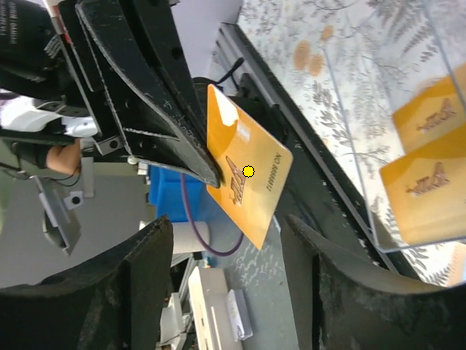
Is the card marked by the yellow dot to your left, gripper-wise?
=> no
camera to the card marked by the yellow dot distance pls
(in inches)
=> 5.8
